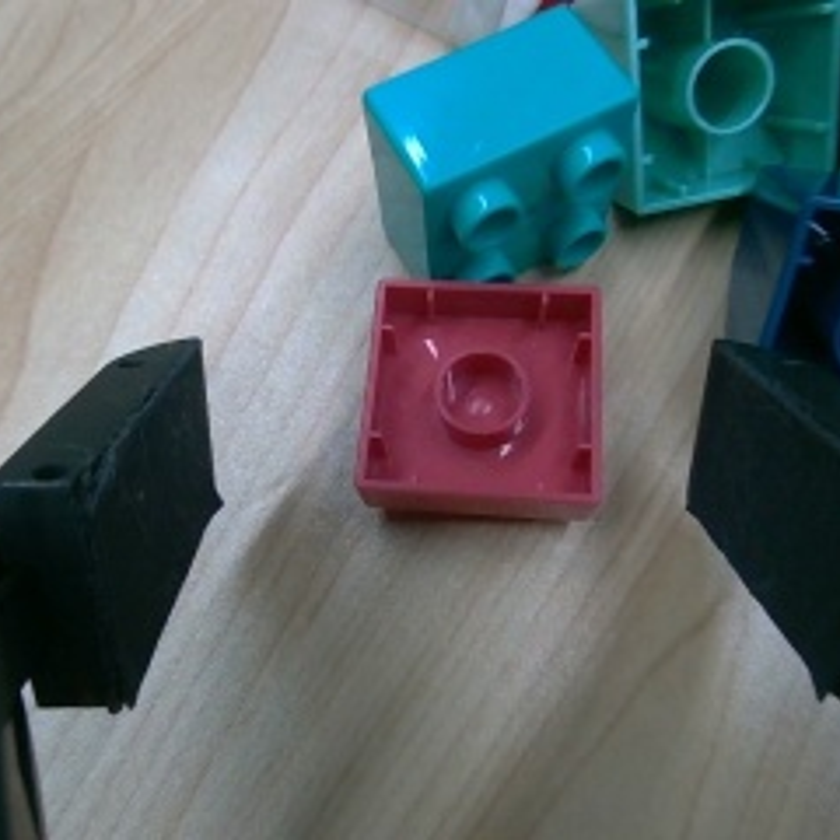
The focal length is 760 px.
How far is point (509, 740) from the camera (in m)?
0.101
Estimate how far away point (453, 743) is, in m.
0.101
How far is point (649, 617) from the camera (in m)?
0.105
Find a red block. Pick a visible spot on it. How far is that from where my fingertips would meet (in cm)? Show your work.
Where the fingertips would meet: pixel (443, 387), depth ≈ 10.8 cm
Red block: pixel (477, 432), depth ≈ 10.2 cm
Forward = object depth - fingertip depth = 10.2 - 10.8 = -0.6 cm
Right of the fingertips ≈ 0.4 cm
Down from the fingertips ≈ 0.6 cm
Total distance = √(forward² + right² + down²) = √((-0.6)² + 0.4² + 0.6²) = 0.9 cm
